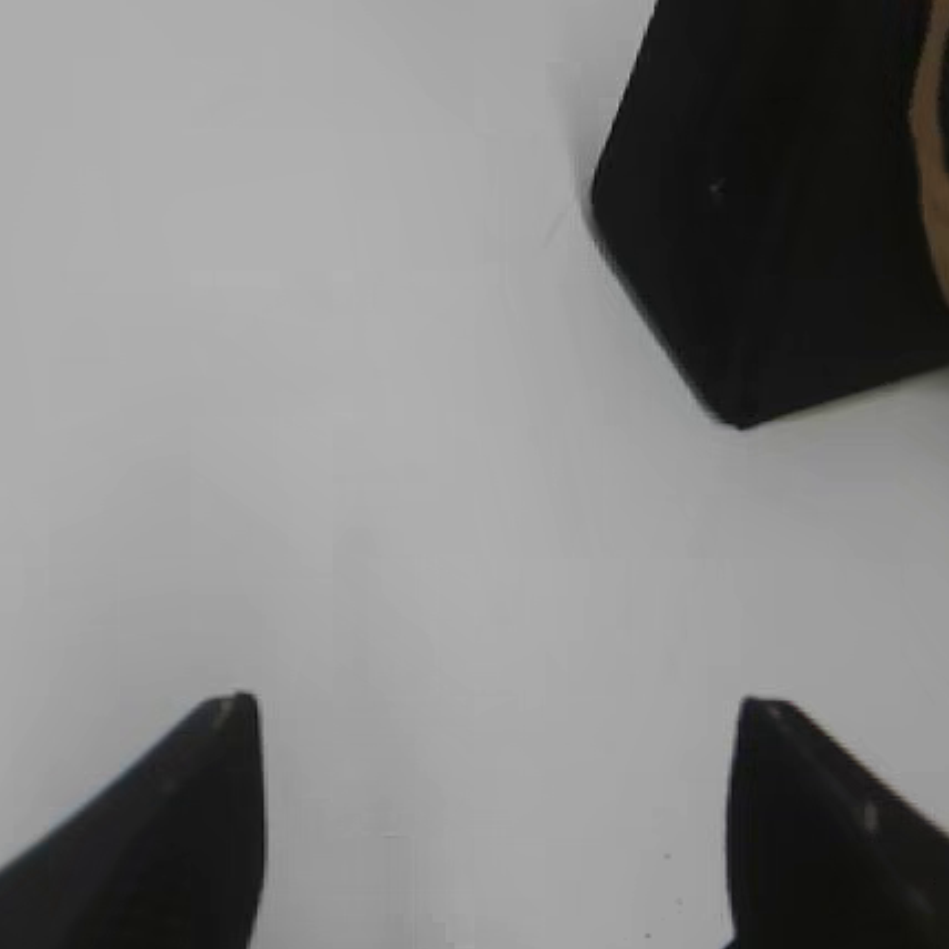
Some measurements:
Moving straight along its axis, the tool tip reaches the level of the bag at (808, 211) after 31.9 cm.
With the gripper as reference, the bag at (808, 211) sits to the right.
